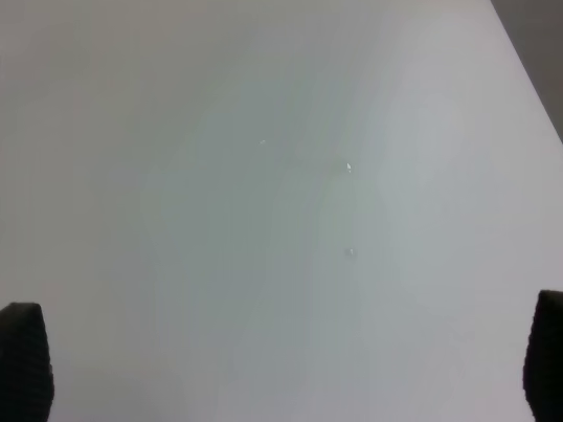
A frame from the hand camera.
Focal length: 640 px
Calculate the distance from the point at (x=73, y=398) to the point at (x=433, y=270). (Unit: cm) -> 20.0
Is the distance from the camera to the point at (x=271, y=59) smaller than the distance from the camera to the point at (x=116, y=260)? Answer yes or no. -> no
Guess how far the point at (x=109, y=35) is from the lens. (Unit: cm) -> 44.6
